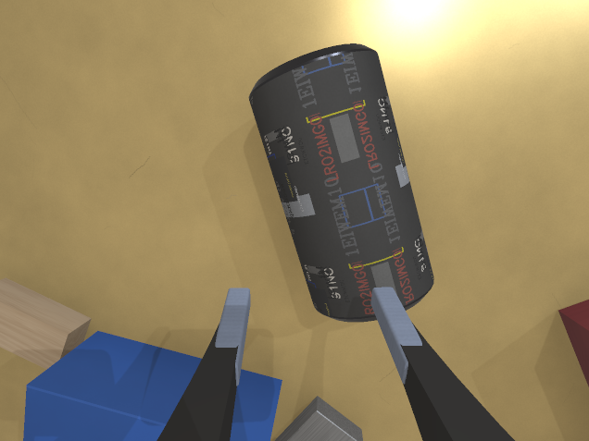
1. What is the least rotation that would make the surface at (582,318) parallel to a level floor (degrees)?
90
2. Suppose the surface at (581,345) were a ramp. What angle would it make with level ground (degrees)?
90
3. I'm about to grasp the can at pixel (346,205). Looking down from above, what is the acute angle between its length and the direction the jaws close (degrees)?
72
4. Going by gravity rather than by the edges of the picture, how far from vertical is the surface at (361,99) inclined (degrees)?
59
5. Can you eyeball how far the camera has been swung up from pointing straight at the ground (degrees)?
12
